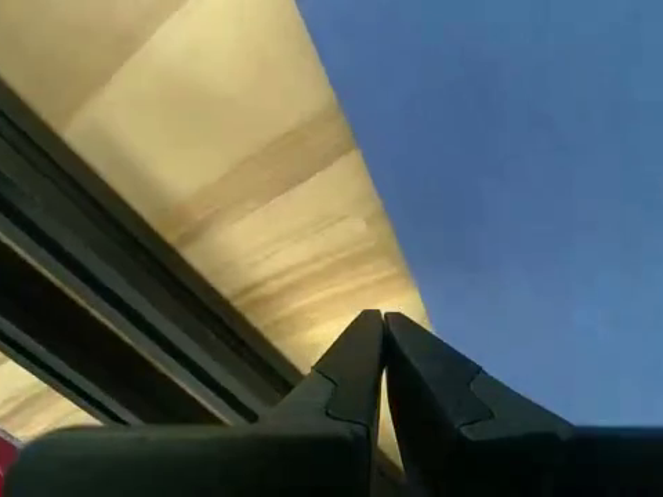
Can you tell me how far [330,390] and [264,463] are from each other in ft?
0.104

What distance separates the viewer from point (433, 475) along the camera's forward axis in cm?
6.7

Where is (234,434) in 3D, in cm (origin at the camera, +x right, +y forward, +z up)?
(-0.7, 3.4, -1.4)

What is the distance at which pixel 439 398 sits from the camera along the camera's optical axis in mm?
64

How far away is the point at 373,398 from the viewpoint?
6.5 centimetres

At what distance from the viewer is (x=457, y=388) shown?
0.066 m

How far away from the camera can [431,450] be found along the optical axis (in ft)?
0.221

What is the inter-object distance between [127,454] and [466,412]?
0.140 ft

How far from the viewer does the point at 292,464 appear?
34 millimetres

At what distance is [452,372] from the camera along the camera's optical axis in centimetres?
7.1

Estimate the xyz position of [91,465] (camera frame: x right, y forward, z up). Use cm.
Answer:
(-1.8, 3.4, -1.7)

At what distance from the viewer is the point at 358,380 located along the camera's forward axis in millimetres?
68

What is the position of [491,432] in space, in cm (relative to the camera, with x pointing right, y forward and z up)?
(1.9, 5.2, -2.2)

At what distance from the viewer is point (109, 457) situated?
0.111 ft

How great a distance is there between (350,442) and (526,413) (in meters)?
0.036

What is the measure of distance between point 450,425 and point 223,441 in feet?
0.118
